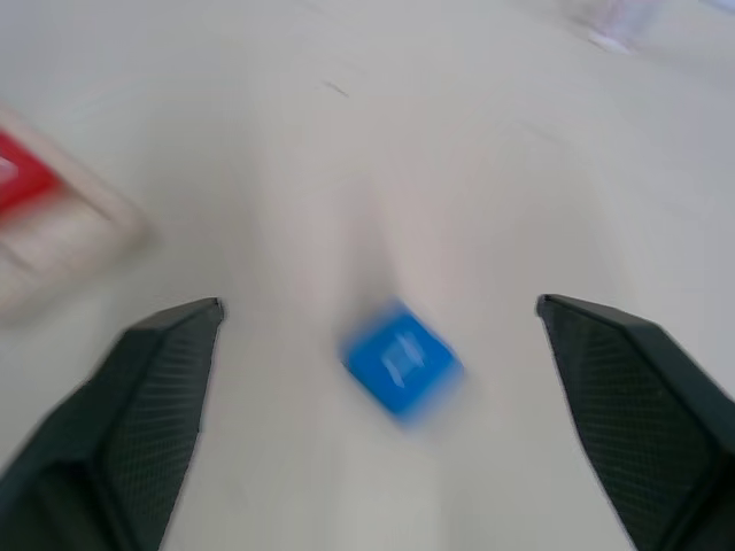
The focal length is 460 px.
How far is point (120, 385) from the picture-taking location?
0.062 meters

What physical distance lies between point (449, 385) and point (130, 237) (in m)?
0.136

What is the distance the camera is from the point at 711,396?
6.1 cm

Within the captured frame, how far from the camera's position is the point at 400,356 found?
156mm

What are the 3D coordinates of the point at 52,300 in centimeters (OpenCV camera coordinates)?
(-11.1, 0.9, 16.2)

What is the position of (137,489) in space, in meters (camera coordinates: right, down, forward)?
(-0.031, 0.030, 0.062)

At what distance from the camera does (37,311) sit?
0.521 feet

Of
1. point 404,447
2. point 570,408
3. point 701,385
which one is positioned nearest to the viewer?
point 701,385

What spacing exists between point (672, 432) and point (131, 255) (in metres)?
0.178

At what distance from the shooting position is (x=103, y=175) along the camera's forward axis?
195mm

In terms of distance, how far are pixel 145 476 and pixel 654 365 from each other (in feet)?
0.247

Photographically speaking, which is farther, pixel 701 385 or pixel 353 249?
pixel 353 249

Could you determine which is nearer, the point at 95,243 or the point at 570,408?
the point at 570,408

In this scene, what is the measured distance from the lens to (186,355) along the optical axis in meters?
0.079

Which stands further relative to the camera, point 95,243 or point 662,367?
point 95,243

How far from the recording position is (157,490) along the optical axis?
2.68 inches

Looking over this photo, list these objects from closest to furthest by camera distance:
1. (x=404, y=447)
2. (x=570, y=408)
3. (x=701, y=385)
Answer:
(x=701, y=385) → (x=570, y=408) → (x=404, y=447)

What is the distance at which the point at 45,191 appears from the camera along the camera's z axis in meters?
0.180

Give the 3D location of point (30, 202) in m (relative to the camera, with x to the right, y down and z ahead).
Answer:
(-0.131, -0.029, 0.177)

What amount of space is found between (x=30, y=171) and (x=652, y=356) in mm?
213

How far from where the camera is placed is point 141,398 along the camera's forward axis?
0.063 metres

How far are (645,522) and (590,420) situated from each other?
1.8 cm
